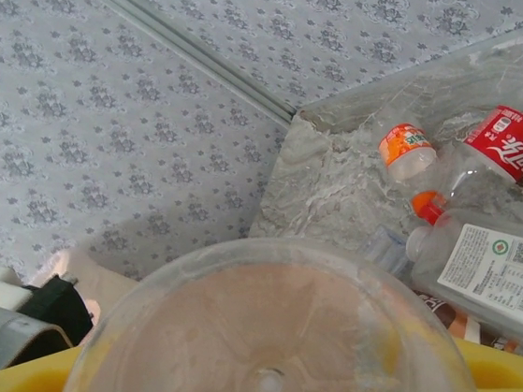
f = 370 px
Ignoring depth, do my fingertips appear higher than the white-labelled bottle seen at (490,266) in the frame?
no
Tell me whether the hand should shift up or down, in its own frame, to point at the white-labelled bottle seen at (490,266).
down
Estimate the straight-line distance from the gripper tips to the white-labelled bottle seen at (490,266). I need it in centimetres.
27.9 cm
